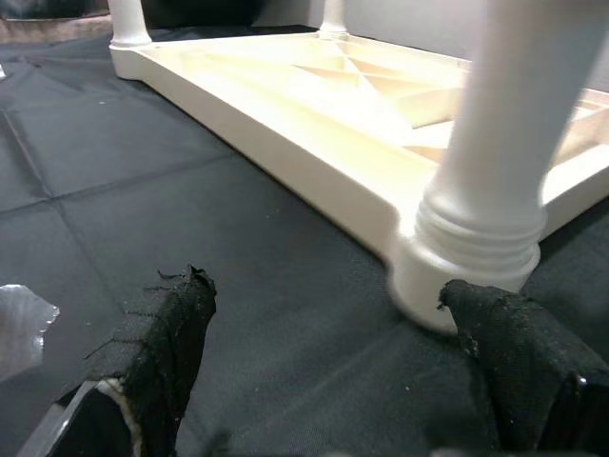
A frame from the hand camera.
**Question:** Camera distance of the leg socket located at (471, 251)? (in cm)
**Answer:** Depth: 13.8 cm.

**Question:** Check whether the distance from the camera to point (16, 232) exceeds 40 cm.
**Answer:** no

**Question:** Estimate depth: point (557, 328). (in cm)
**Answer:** That's 7.3 cm.

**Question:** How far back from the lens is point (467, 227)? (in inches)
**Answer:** Its depth is about 5.4 in.

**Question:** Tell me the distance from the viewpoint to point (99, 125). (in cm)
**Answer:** Roughly 34.0 cm from the viewpoint.

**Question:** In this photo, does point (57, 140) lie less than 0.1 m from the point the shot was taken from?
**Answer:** no

